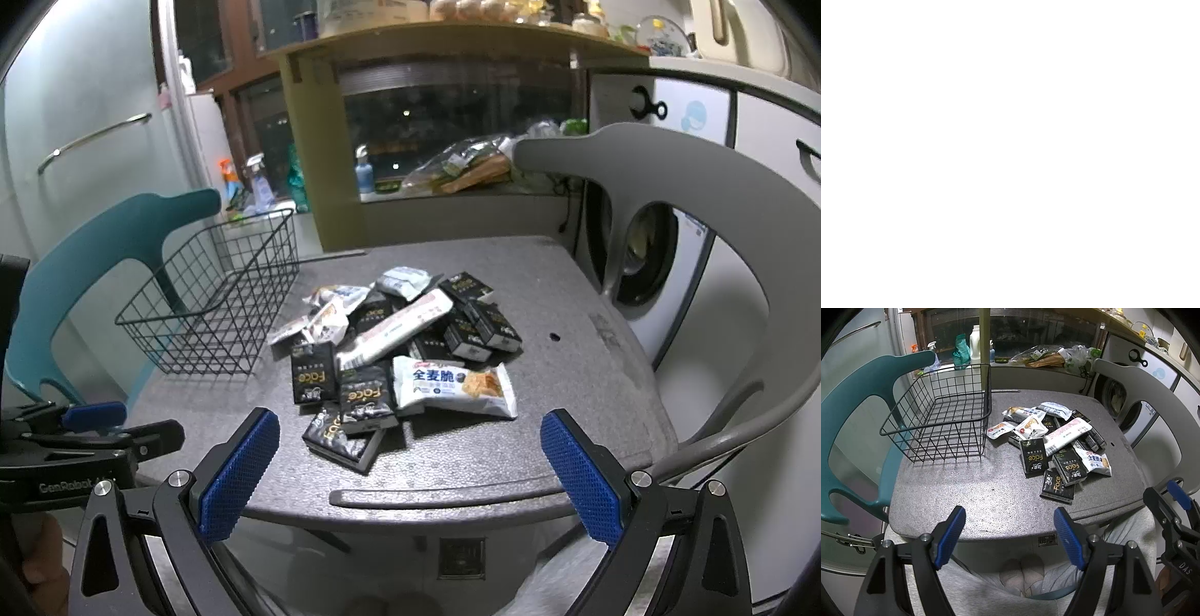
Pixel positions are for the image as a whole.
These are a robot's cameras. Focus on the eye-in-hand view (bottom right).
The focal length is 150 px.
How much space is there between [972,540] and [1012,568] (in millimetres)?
478

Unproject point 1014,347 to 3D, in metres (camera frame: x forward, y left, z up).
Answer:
(0.792, -0.043, 0.896)

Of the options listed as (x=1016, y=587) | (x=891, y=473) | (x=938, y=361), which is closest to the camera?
(x=891, y=473)

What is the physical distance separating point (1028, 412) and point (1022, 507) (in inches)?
8.53

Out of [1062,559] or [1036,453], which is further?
[1062,559]

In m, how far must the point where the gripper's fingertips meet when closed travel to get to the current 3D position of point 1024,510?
0.130

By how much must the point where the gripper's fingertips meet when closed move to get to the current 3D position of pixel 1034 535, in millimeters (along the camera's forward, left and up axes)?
(99, -44, -79)

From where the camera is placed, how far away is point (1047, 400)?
1.454ft

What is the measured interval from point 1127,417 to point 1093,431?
520 millimetres

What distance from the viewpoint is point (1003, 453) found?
315mm

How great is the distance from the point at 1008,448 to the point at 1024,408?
0.120 metres

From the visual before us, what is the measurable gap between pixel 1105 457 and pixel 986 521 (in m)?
0.307

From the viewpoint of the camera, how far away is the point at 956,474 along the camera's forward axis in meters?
0.283

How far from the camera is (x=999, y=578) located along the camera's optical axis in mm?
557

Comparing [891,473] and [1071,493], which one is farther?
[891,473]

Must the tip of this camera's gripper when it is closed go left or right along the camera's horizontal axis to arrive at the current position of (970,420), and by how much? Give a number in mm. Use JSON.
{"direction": "left", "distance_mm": 55}

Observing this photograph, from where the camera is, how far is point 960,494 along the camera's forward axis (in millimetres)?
260

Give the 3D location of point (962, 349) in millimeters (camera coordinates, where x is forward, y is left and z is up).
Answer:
(664, 301, 775)

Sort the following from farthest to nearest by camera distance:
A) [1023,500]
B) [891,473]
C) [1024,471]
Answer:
[891,473] > [1024,471] > [1023,500]

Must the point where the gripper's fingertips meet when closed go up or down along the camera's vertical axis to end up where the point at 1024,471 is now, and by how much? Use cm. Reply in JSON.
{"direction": "up", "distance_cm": 3.0}

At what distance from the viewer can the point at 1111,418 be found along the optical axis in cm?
43.2

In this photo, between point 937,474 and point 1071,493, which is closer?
point 1071,493

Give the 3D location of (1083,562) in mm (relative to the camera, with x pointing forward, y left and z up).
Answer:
(57, -39, -48)

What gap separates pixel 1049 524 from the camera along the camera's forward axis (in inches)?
9.37

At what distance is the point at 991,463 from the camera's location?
299 millimetres

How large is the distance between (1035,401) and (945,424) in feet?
1.102

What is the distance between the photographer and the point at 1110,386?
27.38 inches
